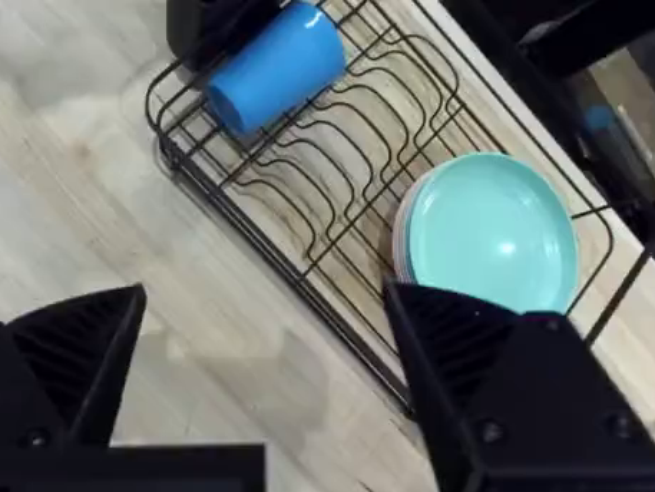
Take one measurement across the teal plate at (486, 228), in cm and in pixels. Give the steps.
Real size ≈ 17.4 cm
Edges: (400, 202), (576, 250)
Apparent size = √((576 − 400)² + (250 − 202)²) = 182 px
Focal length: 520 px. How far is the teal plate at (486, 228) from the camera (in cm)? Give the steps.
Depth = focal length × real size / apparent size = 520 × 17.4 / 182 = 49.7 cm
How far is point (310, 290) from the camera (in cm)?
46.1
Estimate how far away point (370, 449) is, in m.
0.474
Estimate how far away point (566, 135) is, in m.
1.625
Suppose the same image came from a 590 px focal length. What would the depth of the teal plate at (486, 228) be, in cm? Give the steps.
Depth = focal length × real size / apparent size = 590 × 17.4 / 182 = 56.4 cm
